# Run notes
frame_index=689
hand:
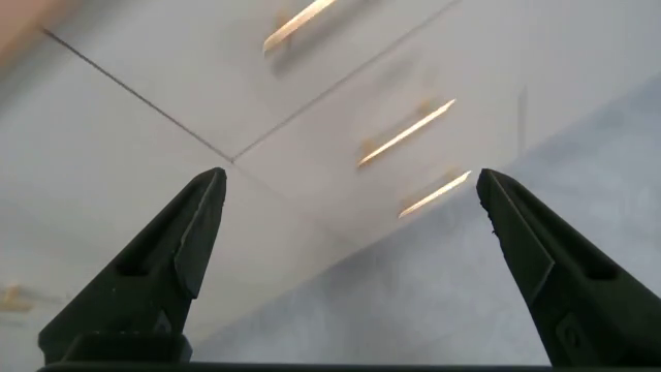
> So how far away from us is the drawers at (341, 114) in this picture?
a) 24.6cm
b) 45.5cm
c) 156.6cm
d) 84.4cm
b) 45.5cm
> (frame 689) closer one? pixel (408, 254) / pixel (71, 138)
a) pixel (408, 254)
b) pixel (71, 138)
b) pixel (71, 138)
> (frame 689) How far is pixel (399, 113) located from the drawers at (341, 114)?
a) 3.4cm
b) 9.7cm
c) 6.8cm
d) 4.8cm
b) 9.7cm
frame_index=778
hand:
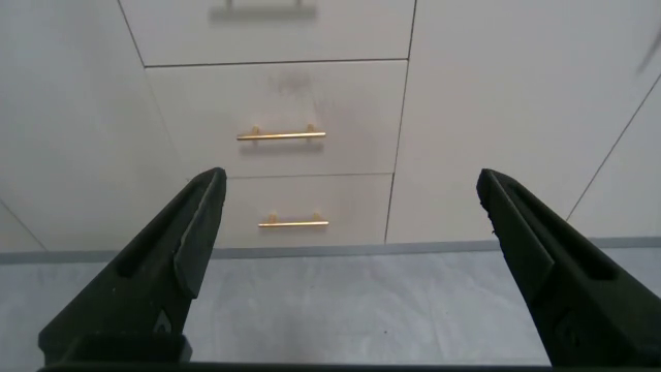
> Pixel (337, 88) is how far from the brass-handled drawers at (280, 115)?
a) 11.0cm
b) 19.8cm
a) 11.0cm
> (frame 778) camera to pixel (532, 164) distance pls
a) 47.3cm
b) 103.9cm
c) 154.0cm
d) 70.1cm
d) 70.1cm
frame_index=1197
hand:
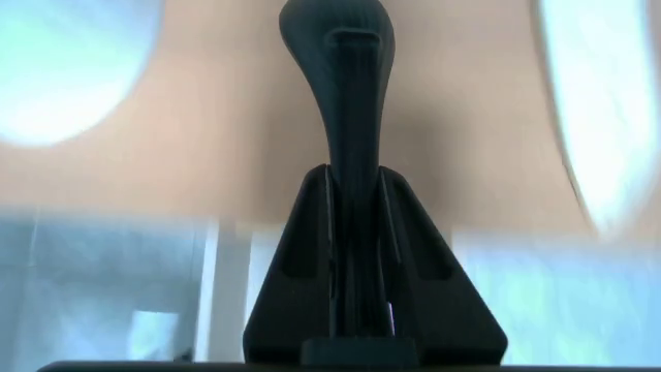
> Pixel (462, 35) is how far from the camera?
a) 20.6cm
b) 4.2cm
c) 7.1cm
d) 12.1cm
a) 20.6cm
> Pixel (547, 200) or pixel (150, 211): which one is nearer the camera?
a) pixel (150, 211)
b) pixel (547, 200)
b) pixel (547, 200)
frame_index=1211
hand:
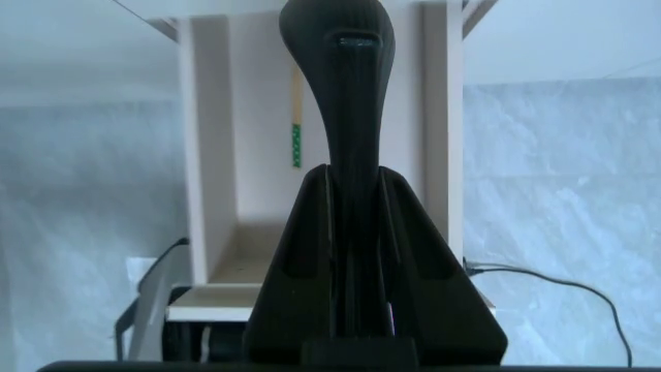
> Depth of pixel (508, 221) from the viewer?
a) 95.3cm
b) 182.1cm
a) 95.3cm
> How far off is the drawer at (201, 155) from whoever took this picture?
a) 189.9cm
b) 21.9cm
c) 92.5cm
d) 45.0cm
d) 45.0cm
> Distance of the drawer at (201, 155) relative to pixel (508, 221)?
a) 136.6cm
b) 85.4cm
b) 85.4cm
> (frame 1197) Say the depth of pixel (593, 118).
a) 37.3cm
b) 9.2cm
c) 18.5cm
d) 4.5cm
c) 18.5cm
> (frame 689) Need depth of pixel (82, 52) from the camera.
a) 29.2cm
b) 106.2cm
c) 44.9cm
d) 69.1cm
a) 29.2cm
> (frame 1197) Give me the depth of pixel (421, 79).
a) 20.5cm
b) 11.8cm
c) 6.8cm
a) 20.5cm
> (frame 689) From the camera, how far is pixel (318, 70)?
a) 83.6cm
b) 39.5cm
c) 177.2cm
b) 39.5cm
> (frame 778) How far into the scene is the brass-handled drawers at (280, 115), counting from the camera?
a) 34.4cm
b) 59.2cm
b) 59.2cm
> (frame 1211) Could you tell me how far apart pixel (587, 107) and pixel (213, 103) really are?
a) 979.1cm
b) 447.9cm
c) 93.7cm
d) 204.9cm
c) 93.7cm
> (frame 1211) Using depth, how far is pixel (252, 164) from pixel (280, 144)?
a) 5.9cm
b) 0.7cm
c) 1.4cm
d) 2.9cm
a) 5.9cm
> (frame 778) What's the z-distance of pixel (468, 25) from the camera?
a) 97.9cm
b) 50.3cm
b) 50.3cm
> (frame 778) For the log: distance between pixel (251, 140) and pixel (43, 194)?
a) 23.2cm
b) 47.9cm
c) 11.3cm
b) 47.9cm
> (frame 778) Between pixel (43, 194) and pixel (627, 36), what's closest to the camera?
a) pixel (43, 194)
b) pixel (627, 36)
b) pixel (627, 36)
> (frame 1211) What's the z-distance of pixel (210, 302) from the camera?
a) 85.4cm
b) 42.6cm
b) 42.6cm
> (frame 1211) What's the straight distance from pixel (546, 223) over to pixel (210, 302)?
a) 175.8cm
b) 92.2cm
b) 92.2cm
